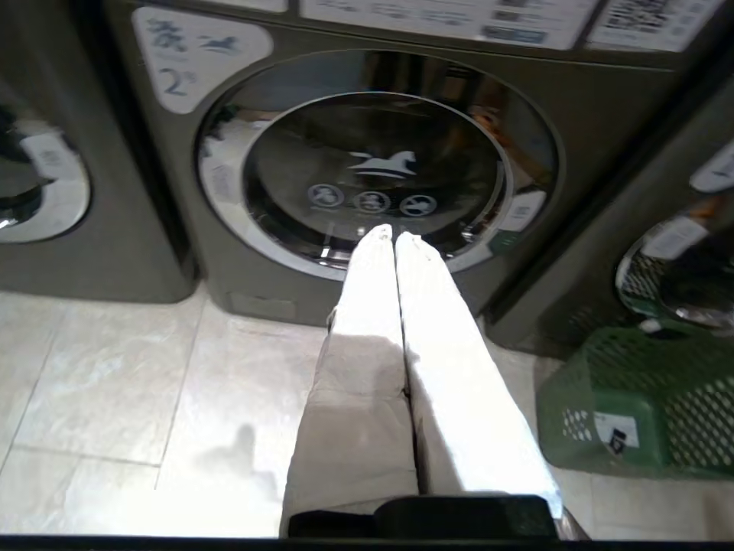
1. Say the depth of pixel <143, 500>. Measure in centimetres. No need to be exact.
About 105 centimetres
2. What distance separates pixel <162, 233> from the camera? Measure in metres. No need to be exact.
About 0.99 metres
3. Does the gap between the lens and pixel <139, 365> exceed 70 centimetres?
Yes
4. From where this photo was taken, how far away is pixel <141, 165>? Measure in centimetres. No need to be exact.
About 82 centimetres
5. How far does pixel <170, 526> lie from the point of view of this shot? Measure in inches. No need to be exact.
About 41 inches
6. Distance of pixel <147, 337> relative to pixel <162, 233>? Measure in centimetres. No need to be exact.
About 34 centimetres
